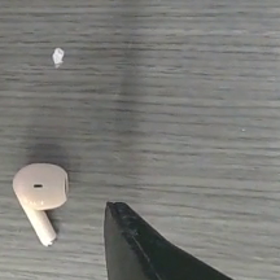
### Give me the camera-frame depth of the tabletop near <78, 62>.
15.6cm

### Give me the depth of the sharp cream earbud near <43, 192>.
15.9cm

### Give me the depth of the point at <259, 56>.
15.4cm

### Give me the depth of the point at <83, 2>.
14.9cm

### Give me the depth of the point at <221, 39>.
15.2cm

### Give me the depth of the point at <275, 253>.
17.6cm

